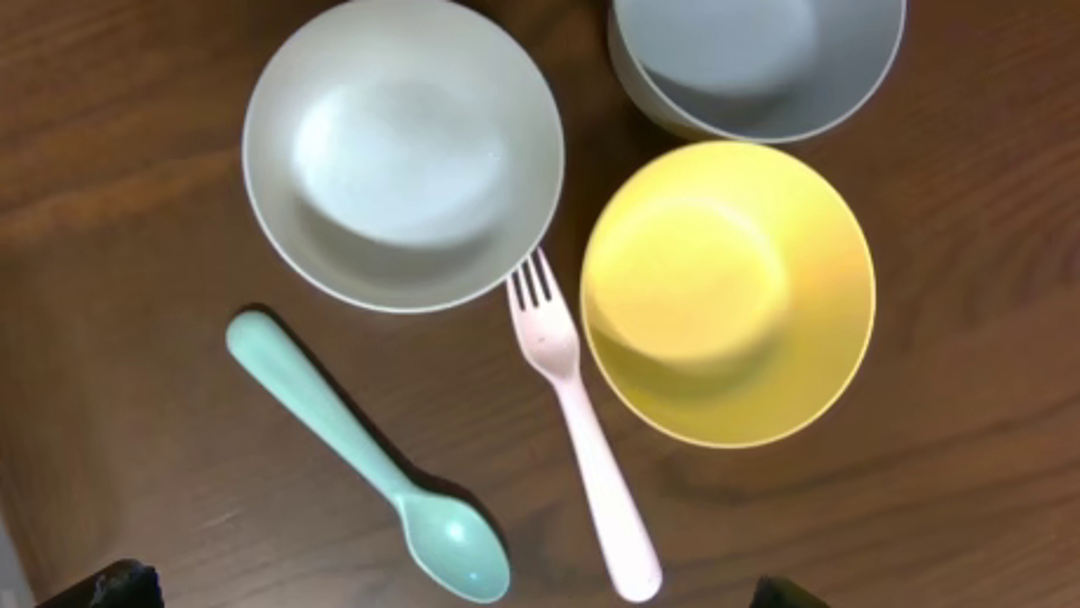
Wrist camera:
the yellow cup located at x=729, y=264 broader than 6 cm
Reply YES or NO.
YES.

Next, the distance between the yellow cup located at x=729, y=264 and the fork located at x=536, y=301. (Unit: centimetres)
Around 8.8 cm.

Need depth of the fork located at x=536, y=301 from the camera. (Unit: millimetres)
The fork located at x=536, y=301 sits about 331 mm away.

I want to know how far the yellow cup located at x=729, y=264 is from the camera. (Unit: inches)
Its depth is about 13.2 in.

